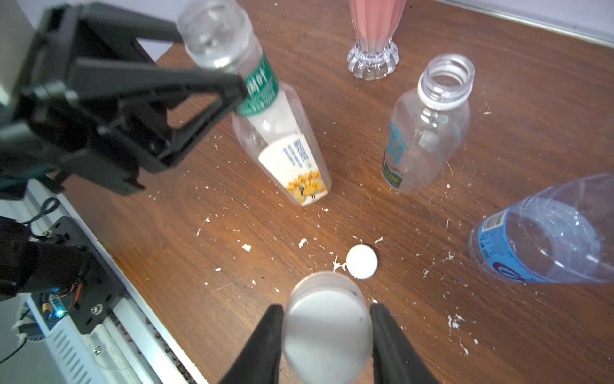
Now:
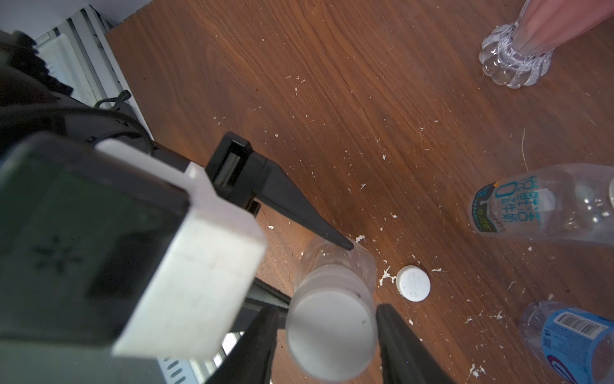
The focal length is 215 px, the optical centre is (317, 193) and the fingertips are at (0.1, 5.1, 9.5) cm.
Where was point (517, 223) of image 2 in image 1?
[401, 160]
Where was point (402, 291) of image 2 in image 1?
[355, 274]
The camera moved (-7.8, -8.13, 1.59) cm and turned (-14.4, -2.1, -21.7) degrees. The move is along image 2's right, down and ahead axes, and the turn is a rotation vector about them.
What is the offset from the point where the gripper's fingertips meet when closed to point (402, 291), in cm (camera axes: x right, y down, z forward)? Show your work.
In image 1: (355, 274)
Lens distortion: small
Without the rotation = (355, 274) rotated by (14.4, 2.1, 21.7) degrees = (339, 227)
Shift in y = 227 − 291 = -64 px
Pixels from centre = 227 − 193 = 34 px
Depth = (focal length × move down − pixels from centre × move ahead) / shift = (215 × (-8.13) − 34 × 1.59) / (-64) = (-1747.95 − 54.06) / (-64) = -1802.01 / (-64) = 28.2 cm
Right of the camera ≈ 11.1 cm
Down from the camera ≈ 11.9 cm
From the fingertips = (right, down, depth) − fingertips = (11.1, 11.9, 28.2) − (0.1, 5.1, 9.5) = (11.0, 6.8, 18.7) cm
Is that point where the fingertips would close? no
